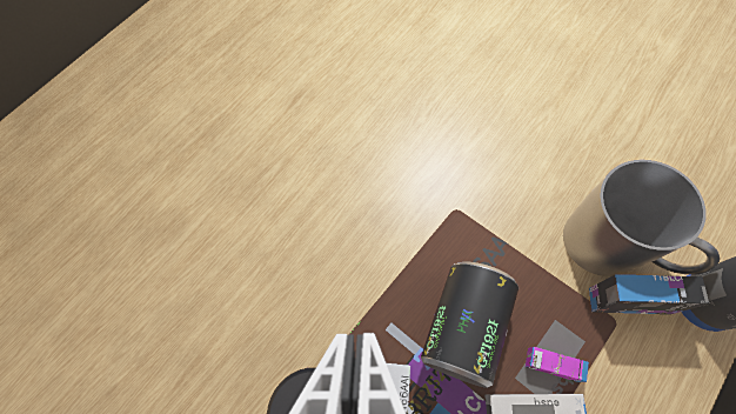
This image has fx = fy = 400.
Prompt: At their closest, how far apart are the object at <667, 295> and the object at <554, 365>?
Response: 2.3in

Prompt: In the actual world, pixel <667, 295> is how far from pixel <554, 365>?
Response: 5.0in

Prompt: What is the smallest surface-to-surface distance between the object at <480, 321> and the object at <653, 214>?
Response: 3.5in

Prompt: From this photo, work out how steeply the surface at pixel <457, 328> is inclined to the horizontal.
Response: 21°

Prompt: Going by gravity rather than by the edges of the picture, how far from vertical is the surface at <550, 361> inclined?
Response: 90°

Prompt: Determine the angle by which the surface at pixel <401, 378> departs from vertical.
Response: 90°

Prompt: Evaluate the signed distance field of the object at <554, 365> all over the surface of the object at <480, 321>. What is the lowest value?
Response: 1.4in

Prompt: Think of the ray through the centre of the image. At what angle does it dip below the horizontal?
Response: 65°

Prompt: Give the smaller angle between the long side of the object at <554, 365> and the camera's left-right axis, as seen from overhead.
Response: 17°

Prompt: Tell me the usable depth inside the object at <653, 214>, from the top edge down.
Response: 4.0in

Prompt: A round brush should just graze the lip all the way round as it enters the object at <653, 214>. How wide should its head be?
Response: 3.6in

